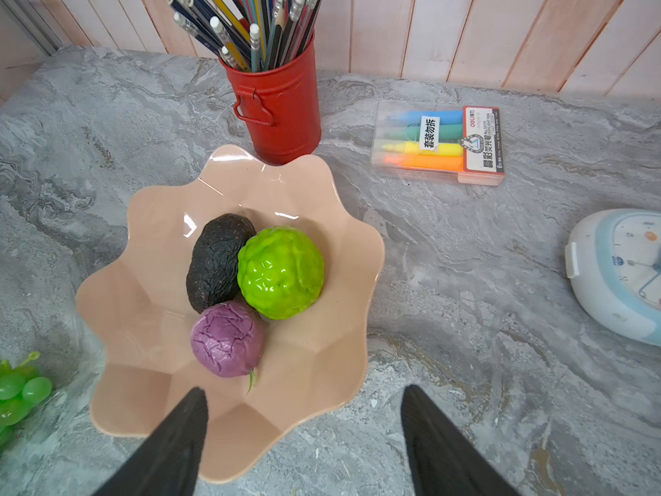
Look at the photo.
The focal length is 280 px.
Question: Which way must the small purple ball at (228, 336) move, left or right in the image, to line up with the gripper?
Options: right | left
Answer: right

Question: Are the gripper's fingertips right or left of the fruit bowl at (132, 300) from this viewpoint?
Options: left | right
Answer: right

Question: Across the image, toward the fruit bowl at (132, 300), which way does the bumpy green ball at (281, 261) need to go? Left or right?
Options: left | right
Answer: left

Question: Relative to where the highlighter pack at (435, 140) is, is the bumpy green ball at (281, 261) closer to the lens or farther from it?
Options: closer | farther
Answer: closer

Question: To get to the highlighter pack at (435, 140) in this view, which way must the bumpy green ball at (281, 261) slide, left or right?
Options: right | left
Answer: right

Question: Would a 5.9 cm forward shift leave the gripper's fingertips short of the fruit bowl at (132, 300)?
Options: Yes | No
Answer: Yes

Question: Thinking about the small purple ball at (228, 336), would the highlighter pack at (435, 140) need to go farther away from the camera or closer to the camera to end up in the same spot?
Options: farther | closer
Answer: closer

